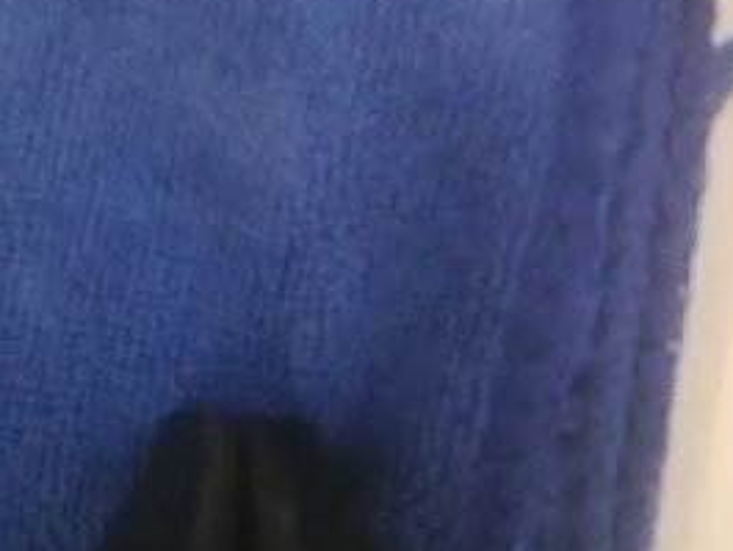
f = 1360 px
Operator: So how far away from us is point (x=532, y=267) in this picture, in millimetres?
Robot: approximately 113 millimetres
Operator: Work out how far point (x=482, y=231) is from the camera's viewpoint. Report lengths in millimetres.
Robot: approximately 113 millimetres
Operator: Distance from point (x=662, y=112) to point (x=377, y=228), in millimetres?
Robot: approximately 25 millimetres
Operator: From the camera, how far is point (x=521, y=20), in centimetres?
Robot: approximately 11.2 centimetres
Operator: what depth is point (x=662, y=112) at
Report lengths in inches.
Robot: approximately 4.4 inches
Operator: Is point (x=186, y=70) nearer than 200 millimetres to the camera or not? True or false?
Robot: true
